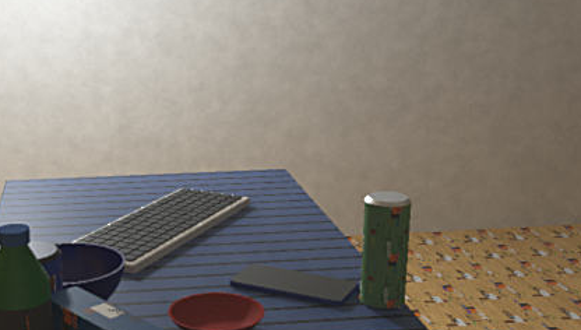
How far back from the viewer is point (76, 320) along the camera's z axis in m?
0.81

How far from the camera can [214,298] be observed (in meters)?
1.04

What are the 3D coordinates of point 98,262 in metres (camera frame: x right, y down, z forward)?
(-0.239, 0.121, 1.091)

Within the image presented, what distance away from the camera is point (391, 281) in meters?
1.05

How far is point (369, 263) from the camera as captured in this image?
1057 mm

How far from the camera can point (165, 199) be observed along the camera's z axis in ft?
4.72

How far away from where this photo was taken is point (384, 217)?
3.396ft

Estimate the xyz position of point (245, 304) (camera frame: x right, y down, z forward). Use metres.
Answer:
(-0.052, 0.162, 1.029)

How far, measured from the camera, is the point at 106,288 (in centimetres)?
99.9

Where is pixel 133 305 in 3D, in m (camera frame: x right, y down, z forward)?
(-0.189, 0.170, 1.056)

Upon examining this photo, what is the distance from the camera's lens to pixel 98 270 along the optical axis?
3.569 feet

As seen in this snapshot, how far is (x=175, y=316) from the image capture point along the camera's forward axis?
0.99 metres
